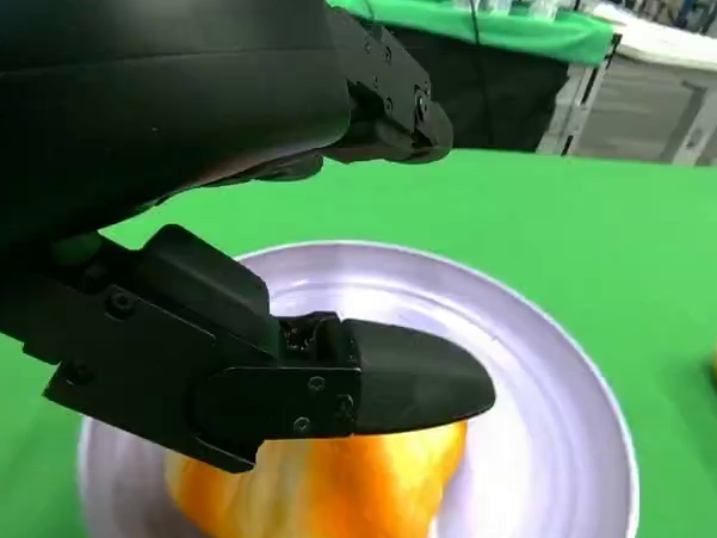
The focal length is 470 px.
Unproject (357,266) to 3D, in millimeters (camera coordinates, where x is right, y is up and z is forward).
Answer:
(-1, 1, 261)

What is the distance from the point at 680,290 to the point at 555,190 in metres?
0.148

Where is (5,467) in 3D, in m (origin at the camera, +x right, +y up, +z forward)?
(-0.124, -0.070, 0.164)

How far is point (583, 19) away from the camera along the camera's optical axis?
2.932 feet

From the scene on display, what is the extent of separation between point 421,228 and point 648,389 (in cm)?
17.0

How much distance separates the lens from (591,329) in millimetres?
261

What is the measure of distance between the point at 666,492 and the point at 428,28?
81.1 cm

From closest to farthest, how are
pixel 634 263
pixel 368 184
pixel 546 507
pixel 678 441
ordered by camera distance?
pixel 546 507, pixel 678 441, pixel 634 263, pixel 368 184

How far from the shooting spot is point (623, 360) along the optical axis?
243mm

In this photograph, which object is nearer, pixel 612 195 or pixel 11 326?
pixel 11 326

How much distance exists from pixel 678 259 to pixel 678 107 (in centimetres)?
105.0

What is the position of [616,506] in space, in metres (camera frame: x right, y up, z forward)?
(0.084, -0.078, 0.152)

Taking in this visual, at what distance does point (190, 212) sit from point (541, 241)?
24.8 cm

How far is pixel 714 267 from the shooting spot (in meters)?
0.335

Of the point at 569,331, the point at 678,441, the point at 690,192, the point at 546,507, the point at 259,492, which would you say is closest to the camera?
the point at 259,492

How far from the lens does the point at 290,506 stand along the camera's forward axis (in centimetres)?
13.5

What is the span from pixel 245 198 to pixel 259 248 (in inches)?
2.73

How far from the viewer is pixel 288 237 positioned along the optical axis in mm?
307

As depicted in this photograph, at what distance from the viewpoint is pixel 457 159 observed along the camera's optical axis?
0.459 m

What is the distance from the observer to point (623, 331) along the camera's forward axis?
10.36 inches

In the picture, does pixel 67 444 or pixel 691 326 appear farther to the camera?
pixel 691 326

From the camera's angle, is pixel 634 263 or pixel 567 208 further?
pixel 567 208

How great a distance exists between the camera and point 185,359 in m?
0.084
